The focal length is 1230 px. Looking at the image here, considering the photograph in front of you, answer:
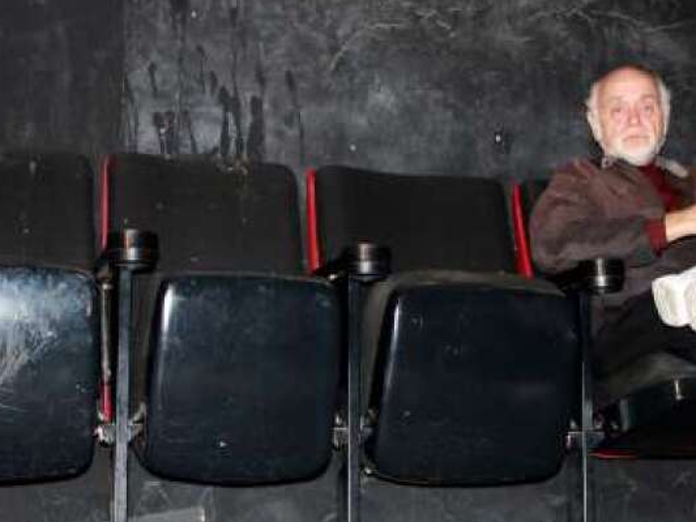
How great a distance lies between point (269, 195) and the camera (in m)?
2.60

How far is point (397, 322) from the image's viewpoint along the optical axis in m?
2.03

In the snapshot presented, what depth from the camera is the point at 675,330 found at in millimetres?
2139

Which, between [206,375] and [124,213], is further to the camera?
[124,213]

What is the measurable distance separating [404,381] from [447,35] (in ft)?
3.96

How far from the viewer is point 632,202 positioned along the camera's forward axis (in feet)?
8.02

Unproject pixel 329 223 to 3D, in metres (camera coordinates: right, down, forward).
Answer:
(-0.04, -0.08, 2.55)

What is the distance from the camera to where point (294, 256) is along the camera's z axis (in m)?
2.57

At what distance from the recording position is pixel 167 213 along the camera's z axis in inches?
98.3

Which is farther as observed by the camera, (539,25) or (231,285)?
(539,25)

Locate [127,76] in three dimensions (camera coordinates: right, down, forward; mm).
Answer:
(-493, -413, 2757)

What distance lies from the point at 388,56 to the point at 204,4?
17.7 inches

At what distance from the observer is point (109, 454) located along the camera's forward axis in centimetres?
253

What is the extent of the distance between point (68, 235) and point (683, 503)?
60.1 inches

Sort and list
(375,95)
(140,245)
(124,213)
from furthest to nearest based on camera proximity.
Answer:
(375,95)
(124,213)
(140,245)

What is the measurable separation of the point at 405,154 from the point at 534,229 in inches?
23.3

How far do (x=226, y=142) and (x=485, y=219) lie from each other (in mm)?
609

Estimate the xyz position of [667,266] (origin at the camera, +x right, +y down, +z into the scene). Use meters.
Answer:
(0.61, 0.01, 2.37)

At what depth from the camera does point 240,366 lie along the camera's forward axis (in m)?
1.97

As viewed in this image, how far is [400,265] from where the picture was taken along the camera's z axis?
2547 mm

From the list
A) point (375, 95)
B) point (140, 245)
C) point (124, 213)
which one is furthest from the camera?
point (375, 95)

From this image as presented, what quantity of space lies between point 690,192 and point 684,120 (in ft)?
1.89
